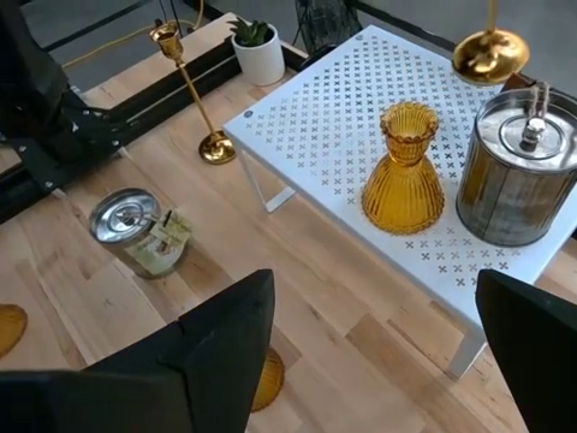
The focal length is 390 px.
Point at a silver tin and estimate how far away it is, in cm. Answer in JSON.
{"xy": [529, 154], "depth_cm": 24.5}
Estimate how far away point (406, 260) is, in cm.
30.2
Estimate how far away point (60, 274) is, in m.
0.504
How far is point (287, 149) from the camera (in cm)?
37.5
